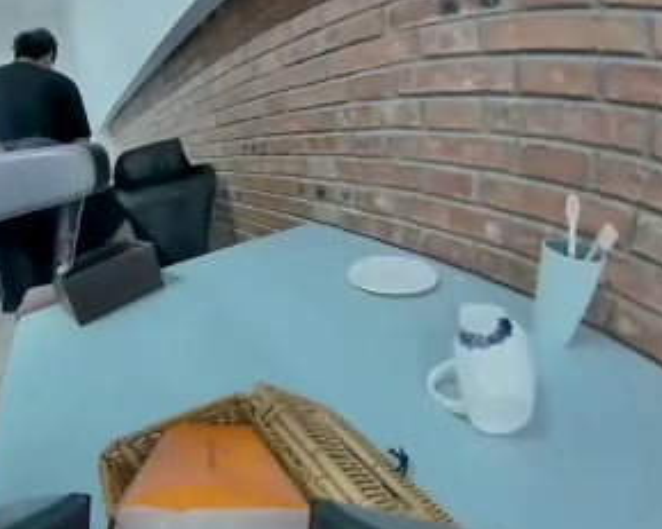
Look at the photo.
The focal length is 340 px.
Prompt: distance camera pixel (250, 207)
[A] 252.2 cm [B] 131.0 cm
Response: [B] 131.0 cm

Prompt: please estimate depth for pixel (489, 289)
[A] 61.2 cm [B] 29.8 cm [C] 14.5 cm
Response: [A] 61.2 cm

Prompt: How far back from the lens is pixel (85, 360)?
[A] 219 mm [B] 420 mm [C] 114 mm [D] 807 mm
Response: [B] 420 mm

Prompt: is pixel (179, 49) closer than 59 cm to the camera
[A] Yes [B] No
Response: [B] No

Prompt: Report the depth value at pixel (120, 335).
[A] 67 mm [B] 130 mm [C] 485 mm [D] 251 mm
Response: [C] 485 mm

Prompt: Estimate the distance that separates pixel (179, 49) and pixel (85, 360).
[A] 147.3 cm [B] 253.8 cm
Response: [A] 147.3 cm

